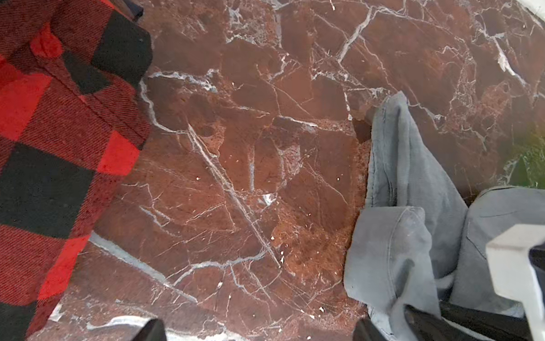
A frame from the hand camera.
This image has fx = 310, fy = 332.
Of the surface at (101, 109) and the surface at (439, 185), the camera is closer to the surface at (101, 109).
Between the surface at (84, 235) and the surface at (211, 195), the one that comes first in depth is the surface at (84, 235).
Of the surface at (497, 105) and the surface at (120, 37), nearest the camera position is the surface at (120, 37).
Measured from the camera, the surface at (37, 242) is 6.1 in away.
